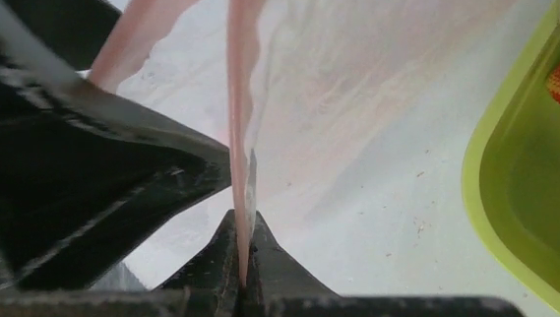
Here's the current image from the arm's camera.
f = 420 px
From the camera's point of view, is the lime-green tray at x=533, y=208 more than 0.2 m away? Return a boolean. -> True
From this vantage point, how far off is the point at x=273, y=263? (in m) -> 0.094
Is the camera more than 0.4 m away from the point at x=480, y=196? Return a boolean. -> False
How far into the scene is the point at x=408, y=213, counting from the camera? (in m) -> 0.312
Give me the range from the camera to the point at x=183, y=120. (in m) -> 0.384
